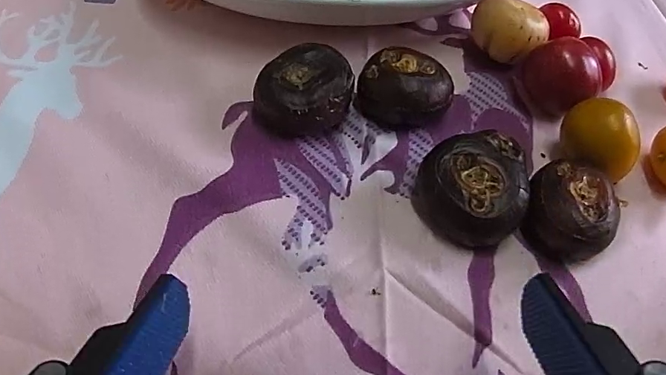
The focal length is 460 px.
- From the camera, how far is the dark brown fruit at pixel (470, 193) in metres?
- 0.156 m.
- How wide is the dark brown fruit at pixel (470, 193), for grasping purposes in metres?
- 0.043 m.
